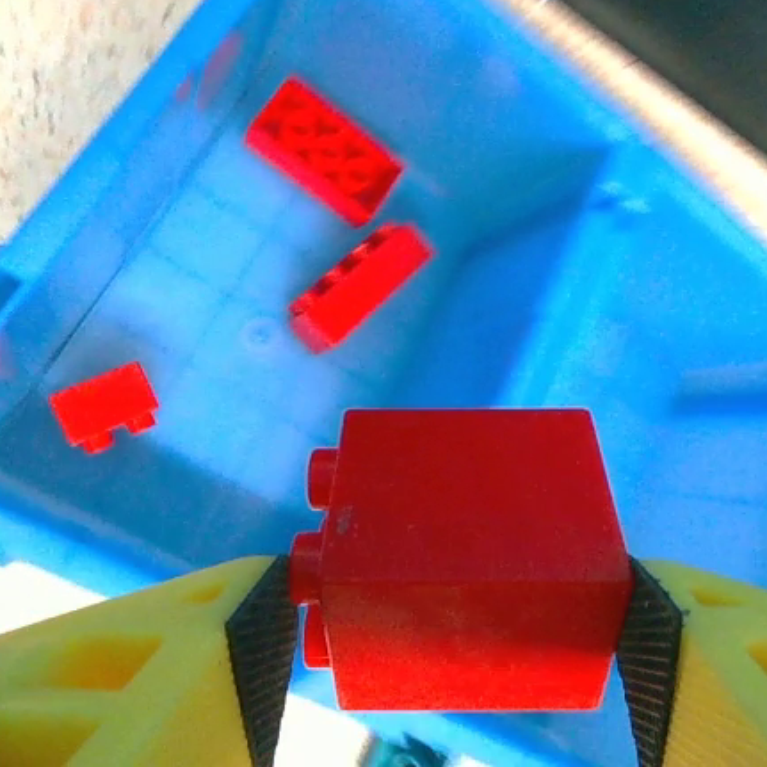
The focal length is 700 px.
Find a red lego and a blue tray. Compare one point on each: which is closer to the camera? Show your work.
Red lego: pixel (465, 579), depth: about 8.6 cm
Blue tray: pixel (591, 282), depth: about 24.9 cm
Depths: 8.6 < 24.9
Answer: red lego
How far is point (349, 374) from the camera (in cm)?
31.8
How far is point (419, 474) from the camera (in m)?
0.099
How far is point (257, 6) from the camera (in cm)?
22.4
